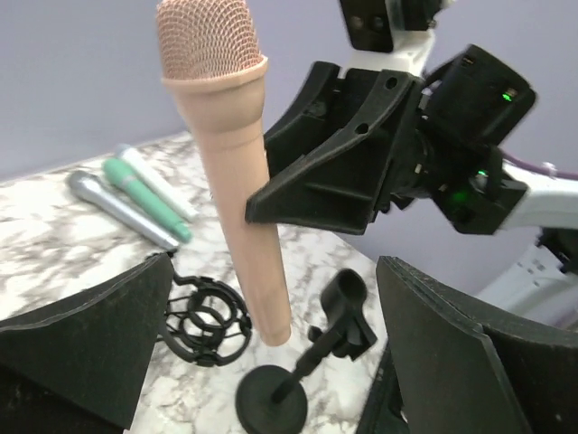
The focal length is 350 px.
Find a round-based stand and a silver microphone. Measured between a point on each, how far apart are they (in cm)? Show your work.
Round-based stand: pixel (262, 416), depth ≈ 48.3 cm
Silver microphone: pixel (85, 185), depth ≈ 62.5 cm
Gap across the image ≈ 46.6 cm
Depth gap = 62.5 - 48.3 = 14.2 cm
Total distance = sqrt(gap across the image^2 + depth gap^2) = sqrt(46.6^2 + 14.2^2) = 48.7 cm
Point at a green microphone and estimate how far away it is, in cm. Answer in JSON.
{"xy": [119, 174], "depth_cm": 68.9}
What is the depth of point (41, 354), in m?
0.072
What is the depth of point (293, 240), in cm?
82.9
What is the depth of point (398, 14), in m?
0.222
